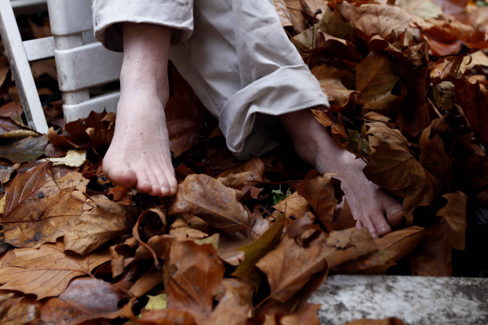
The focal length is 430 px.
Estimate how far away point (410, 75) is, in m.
0.909
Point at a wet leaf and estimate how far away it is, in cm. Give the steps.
Position in the image: (292, 267)
Edge pixels: (268, 281), (333, 249)
Size in the image = √((333 - 268)² + (281 - 249)²) = 72 px
Physical size ≈ 9.0 cm
Depth = focal length · physical size / size in the image = 430 · 9.0 / 72 = 53.8 cm
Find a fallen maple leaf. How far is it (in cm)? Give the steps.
Position in the image: (209, 207)
Edge pixels: (178, 189), (248, 219)
Size in the image = √((248 - 178)² + (219 - 189)²) = 76 px
Physical size ≈ 11.1 cm
Depth = focal length · physical size / size in the image = 430 · 11.1 / 76 = 62.8 cm
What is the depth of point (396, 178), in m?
0.718
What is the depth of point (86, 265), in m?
0.614
